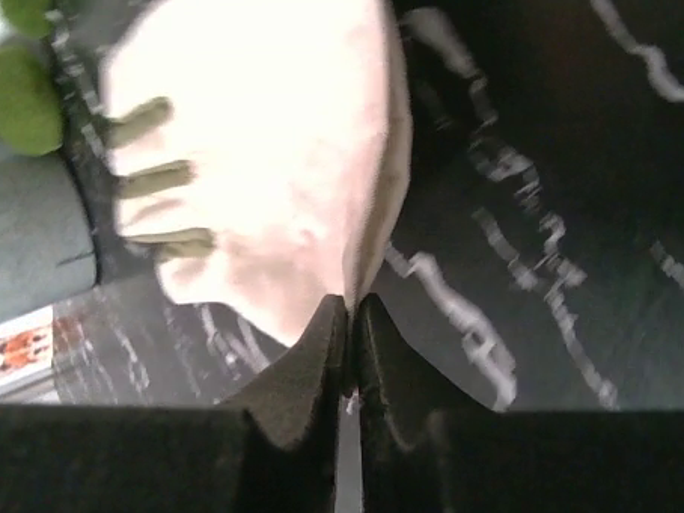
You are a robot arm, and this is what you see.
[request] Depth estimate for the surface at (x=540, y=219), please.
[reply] It's about 0.15 meters away.
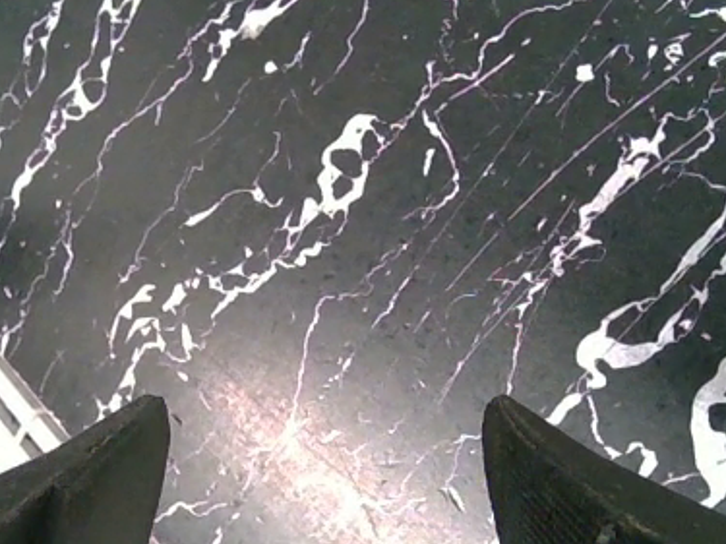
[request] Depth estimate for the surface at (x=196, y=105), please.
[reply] It's about 0.36 meters away.
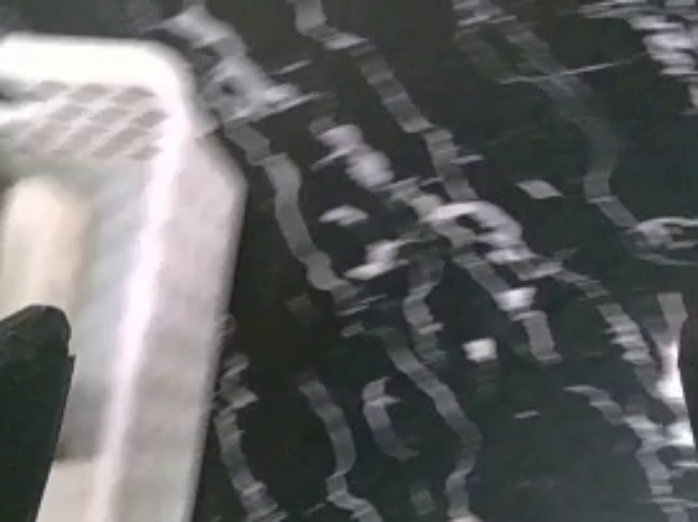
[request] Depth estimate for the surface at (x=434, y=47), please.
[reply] It's about 0.37 meters away.
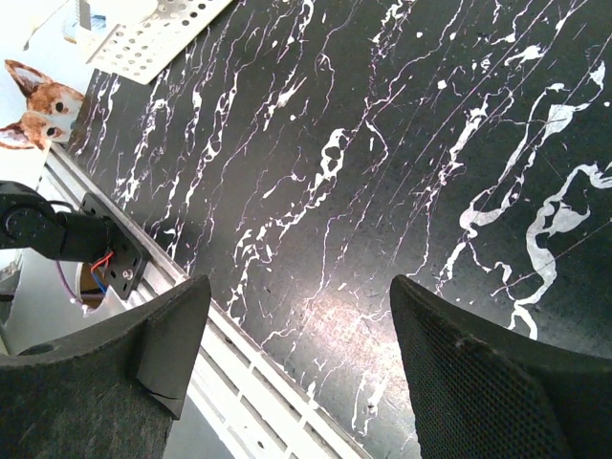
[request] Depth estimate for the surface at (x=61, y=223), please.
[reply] It's about 0.44 meters away.
